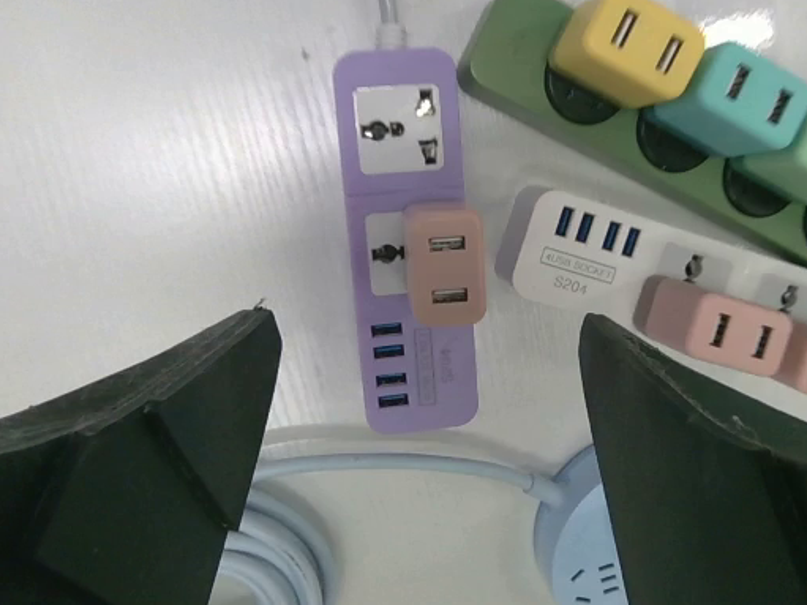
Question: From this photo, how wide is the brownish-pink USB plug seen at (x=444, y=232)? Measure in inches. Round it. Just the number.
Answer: 1

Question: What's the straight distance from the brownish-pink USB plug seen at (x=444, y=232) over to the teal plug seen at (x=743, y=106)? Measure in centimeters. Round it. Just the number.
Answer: 11

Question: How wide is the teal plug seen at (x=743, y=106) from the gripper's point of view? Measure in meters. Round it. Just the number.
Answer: 0.04

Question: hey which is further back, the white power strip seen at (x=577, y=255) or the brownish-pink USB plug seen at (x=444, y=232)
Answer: white power strip

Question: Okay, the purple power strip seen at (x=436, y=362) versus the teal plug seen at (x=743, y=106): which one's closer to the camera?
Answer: teal plug

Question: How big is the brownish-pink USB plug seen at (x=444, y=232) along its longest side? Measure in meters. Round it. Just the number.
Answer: 0.04

